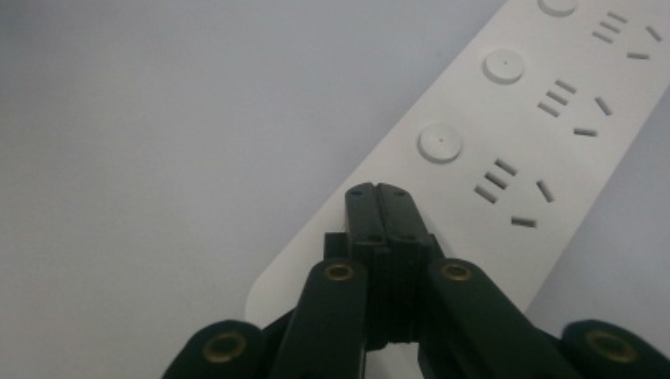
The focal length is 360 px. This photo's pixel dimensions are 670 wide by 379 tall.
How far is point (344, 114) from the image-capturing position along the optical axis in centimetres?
17.0

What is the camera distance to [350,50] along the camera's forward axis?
0.604 ft

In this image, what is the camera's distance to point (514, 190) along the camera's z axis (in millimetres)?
118

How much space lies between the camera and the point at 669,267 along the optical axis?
13.9cm

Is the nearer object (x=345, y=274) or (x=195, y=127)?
(x=345, y=274)

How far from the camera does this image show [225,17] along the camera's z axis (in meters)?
0.195

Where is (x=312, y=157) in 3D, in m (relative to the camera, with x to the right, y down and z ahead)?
(-0.010, -0.014, 0.161)

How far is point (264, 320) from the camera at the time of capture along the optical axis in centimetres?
10.2

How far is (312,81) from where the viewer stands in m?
0.177

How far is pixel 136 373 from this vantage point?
0.130m

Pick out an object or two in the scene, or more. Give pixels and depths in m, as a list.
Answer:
- strip (553, 134): 0.126 m

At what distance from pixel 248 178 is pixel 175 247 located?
41mm

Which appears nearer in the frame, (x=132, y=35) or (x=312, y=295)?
(x=312, y=295)

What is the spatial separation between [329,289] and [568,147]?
10.6cm

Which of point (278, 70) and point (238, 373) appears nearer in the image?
point (238, 373)

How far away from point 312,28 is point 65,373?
0.610ft

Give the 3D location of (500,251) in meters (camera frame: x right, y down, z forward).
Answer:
(0.051, 0.019, 0.111)

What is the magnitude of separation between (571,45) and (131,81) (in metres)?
0.200
